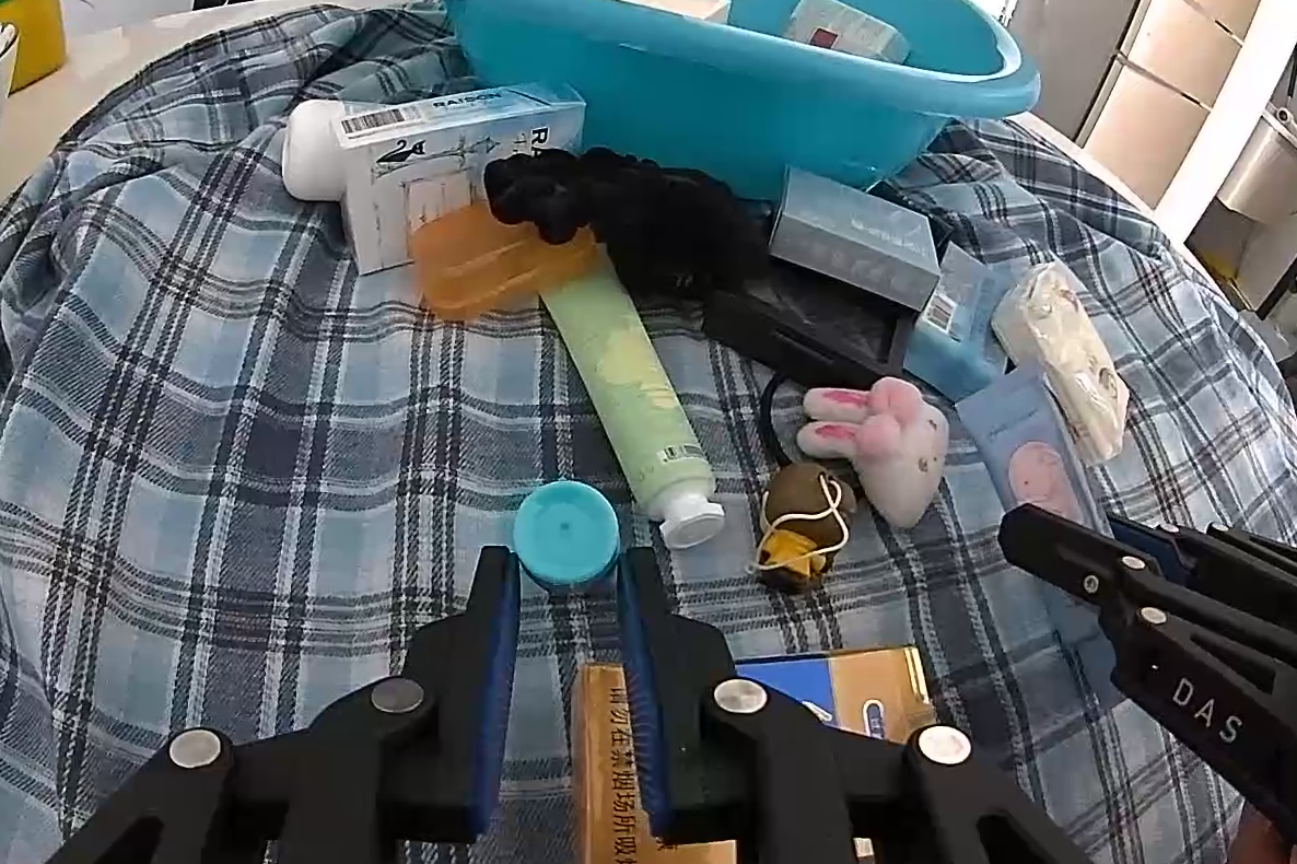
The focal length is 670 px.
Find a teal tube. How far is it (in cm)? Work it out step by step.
Position in the image: (565, 533)
Edge pixels: (541, 487), (589, 583)
Size in pixels = √((589 − 541)² + (583 − 487)²) = 107 px
Real size ≈ 2.1 cm
Depth = focal length × real size ÷ size in pixels = 670 × 2.1 ÷ 107 = 13.1 cm
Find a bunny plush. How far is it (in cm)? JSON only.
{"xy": [879, 438], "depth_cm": 18.2}
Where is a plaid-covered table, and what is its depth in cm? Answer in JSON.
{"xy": [130, 443], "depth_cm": 16.5}
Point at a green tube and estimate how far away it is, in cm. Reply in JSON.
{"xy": [624, 375], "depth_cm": 19.7}
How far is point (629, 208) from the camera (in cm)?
19.8
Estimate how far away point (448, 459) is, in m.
0.186
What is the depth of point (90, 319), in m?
0.160
